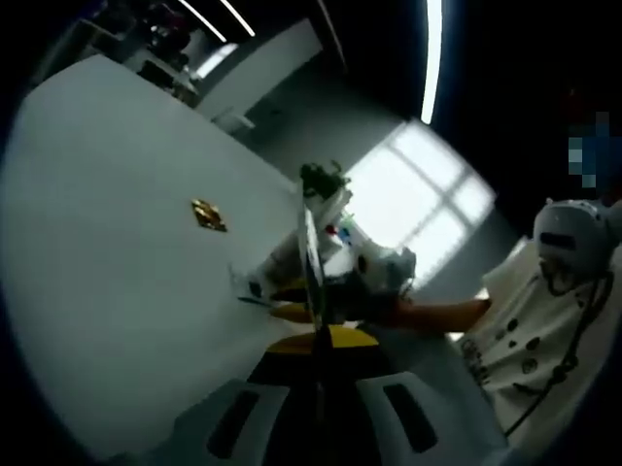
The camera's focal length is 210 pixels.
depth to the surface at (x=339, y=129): 2.78 m
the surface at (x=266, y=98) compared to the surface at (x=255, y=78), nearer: The surface at (x=255, y=78)
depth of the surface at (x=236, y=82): 2.10 m
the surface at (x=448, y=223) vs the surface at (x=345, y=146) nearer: The surface at (x=448, y=223)
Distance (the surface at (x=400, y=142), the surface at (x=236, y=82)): 2.44 m
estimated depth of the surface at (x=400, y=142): 2.55 m
